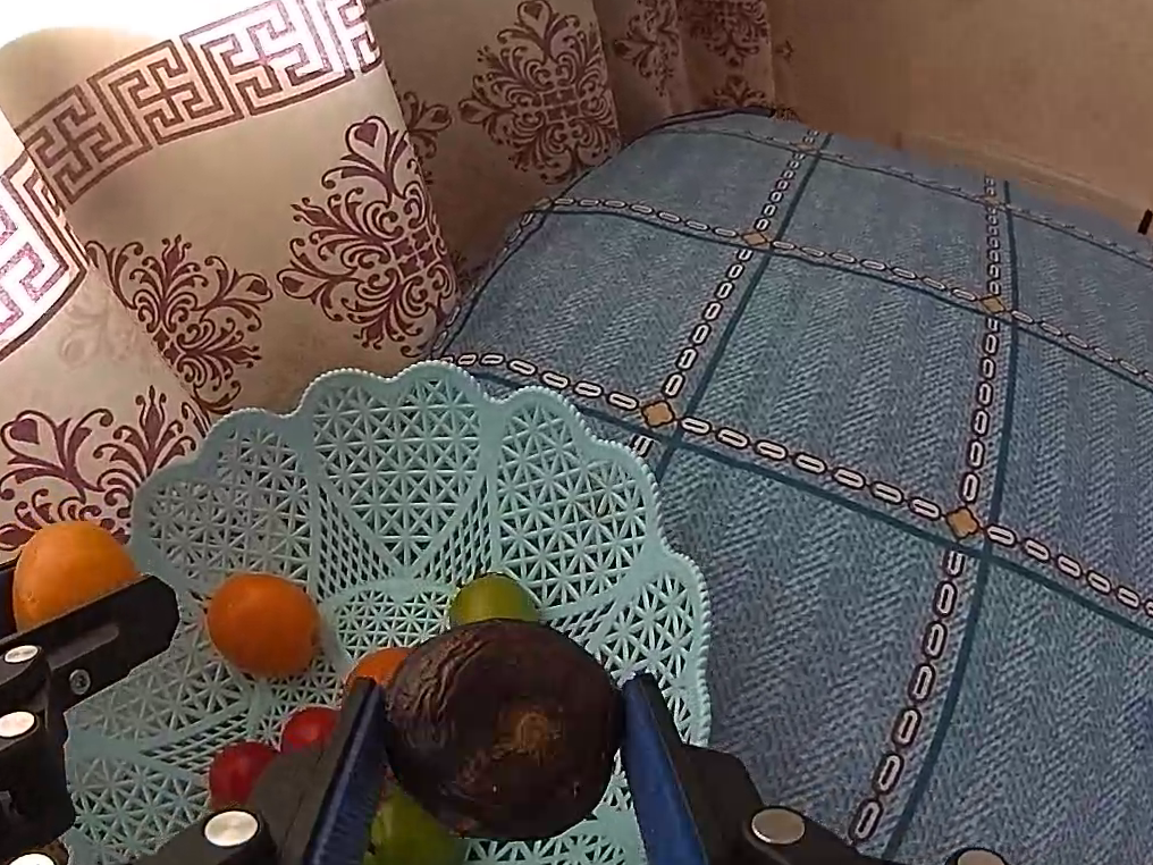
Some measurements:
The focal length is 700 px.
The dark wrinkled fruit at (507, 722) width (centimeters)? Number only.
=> 3.8
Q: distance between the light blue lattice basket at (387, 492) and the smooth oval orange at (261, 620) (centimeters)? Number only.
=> 6.7
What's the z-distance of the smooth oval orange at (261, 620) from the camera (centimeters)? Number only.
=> 22.5
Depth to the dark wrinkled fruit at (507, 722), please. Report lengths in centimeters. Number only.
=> 10.8
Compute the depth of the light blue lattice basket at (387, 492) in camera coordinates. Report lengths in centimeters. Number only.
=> 25.8
